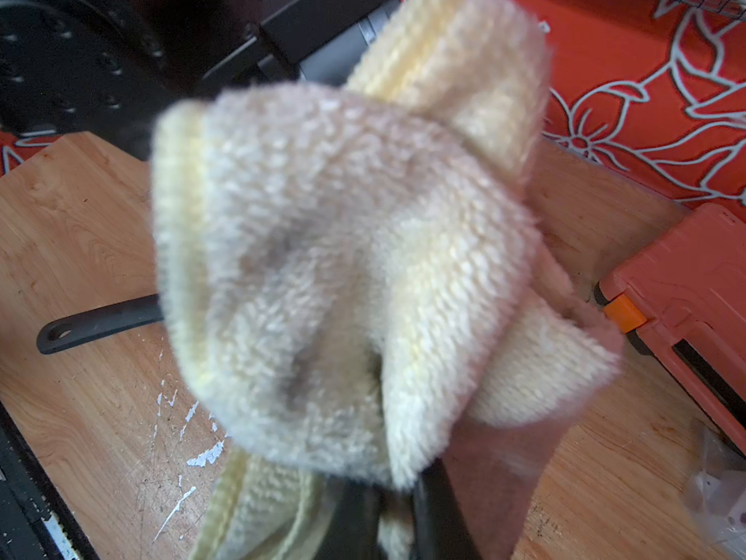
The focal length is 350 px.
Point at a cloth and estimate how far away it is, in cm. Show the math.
Location: (357, 269)
Edges: (162, 305), (533, 219)
Size in the image = √((533 − 162)² + (305 − 219)²) = 381 px
Real size ≈ 6.5 cm
Depth = focal length × real size / size in the image = 350 × 6.5 / 381 = 6.0 cm
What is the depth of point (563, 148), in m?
0.557
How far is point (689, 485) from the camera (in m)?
0.342
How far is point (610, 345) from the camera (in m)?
0.082
